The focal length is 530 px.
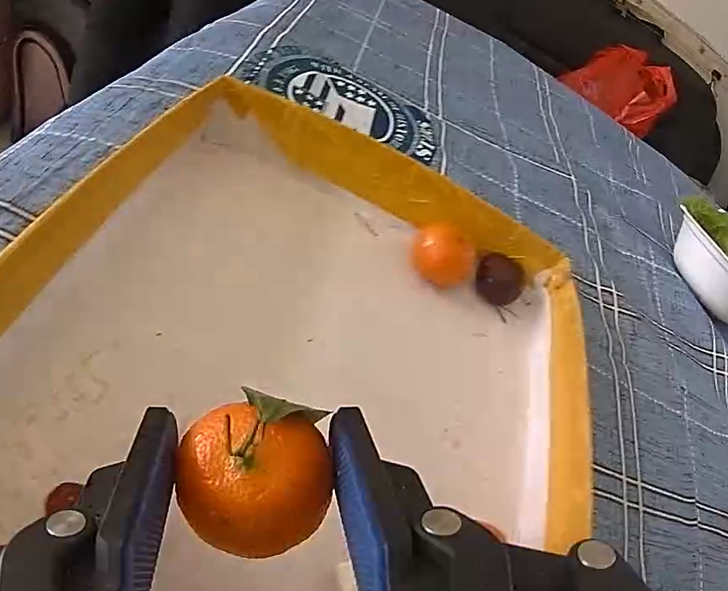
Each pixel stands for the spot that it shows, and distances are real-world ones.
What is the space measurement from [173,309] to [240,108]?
0.432ft

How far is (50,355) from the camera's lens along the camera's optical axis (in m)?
0.164

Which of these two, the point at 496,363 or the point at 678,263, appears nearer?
the point at 496,363

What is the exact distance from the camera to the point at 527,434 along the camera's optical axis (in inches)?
9.83

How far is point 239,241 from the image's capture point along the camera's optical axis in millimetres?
246

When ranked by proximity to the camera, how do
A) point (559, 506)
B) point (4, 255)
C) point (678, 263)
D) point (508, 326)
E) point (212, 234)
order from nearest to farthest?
point (4, 255), point (559, 506), point (212, 234), point (508, 326), point (678, 263)

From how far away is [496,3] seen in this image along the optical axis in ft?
4.382

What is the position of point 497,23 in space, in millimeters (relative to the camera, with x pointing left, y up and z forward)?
(-422, 771, 1352)

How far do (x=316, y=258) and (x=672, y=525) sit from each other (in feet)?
0.883

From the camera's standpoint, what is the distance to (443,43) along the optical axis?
1.941ft

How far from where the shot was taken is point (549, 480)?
0.713ft

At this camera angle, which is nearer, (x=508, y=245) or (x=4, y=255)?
(x=4, y=255)

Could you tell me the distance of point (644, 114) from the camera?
0.999 metres

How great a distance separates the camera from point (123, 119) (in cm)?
26.8

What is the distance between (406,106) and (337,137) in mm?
168

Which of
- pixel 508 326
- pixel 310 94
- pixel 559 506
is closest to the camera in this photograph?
pixel 559 506

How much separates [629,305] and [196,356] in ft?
1.077

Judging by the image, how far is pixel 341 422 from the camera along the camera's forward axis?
113 mm

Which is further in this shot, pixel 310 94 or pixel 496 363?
pixel 310 94

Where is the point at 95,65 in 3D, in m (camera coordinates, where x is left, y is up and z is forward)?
(0.542, 0.489, 0.919)

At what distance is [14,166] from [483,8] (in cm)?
146.0

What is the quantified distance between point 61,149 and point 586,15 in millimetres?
1598

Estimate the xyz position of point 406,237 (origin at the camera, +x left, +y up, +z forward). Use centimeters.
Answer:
(-2.5, 3.3, 30.5)
